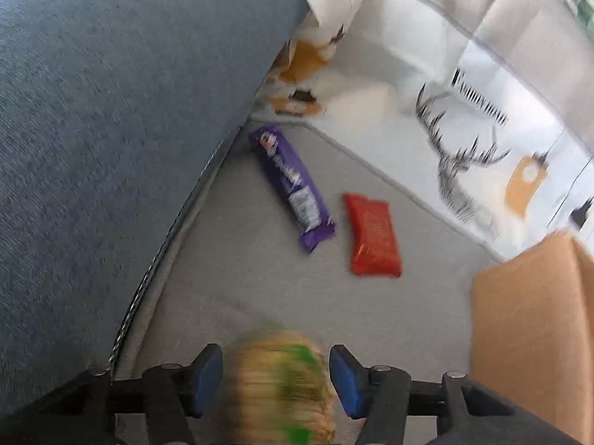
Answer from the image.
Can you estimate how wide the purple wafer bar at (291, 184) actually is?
about 3.0cm

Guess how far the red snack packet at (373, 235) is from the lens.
about 28.3cm

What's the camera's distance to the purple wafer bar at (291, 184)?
about 26.1cm

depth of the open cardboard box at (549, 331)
about 21.4cm

